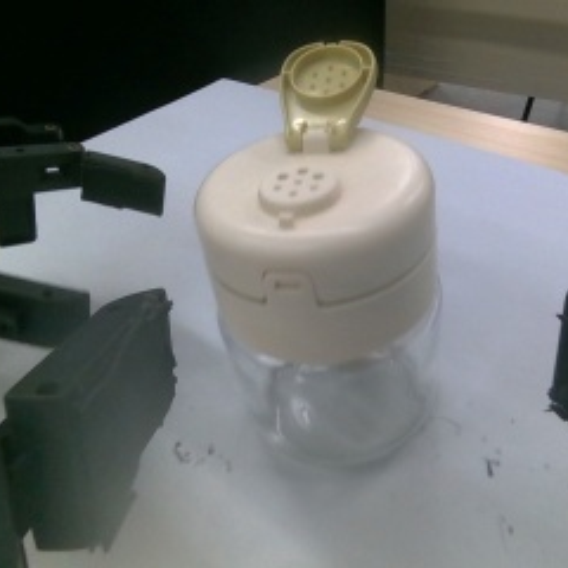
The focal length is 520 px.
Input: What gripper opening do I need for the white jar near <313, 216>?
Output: 7.4 centimeters.
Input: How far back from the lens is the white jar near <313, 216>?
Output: 14.8 centimeters.
